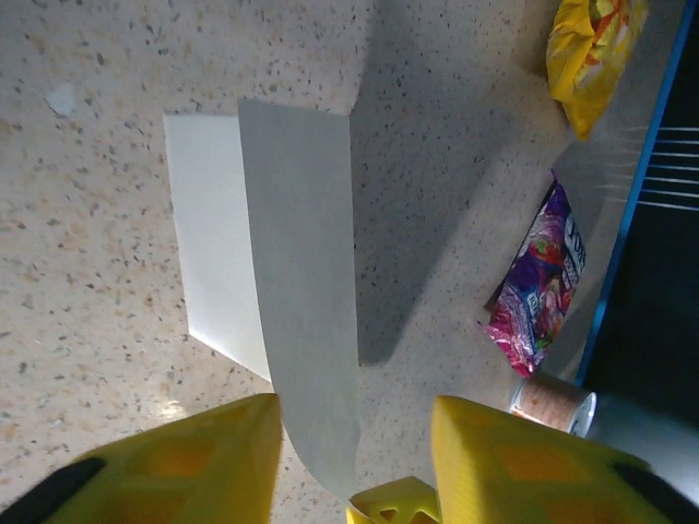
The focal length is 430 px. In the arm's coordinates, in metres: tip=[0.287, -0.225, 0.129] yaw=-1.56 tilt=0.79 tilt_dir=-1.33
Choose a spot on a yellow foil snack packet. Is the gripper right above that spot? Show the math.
Yellow foil snack packet: at (595, 33)
Going straight down, the gripper lands at: (155, 280)
Offset right in the picture ≈ 0.300 m
Offset up in the picture ≈ 0.124 m
Picture right, in the arm's axes = (cos(yaw), sin(yaw)) = (cos(-1.56), sin(-1.56)) = (0.011, -1.000)
Picture up, in the arm's axes = (-sin(yaw), cos(yaw)) = (1.000, 0.011)
Move = offset right · picture right + offset up · picture up = 0.300 · (0.011, -1.000) + 0.124 · (1.000, 0.011) = (0.127, -0.299) m
Goal = tip + move = (0.287, -0.225) + (0.127, -0.299) = (0.414, -0.524) m
Distance to move = √(0.127² + (-0.299)²) = 0.325 m
Lined up (within 0.02 m)? 0.325 ≥ 0.02, so no
